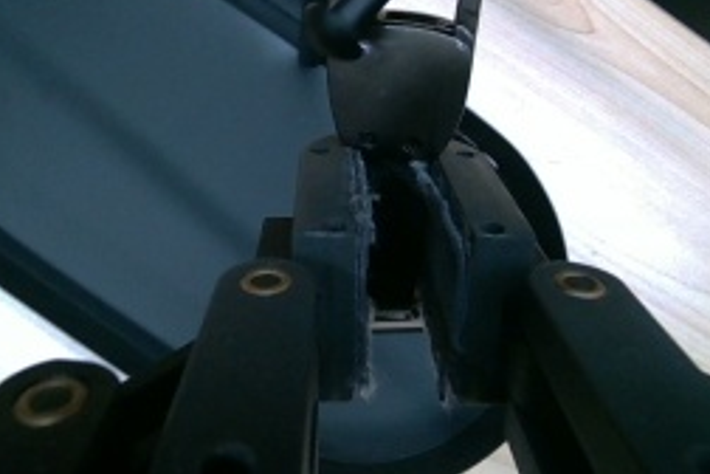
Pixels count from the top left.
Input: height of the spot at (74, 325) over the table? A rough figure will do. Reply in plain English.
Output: It's 0 mm up.
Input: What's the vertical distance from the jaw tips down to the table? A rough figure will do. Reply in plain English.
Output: The drop is 152 mm.
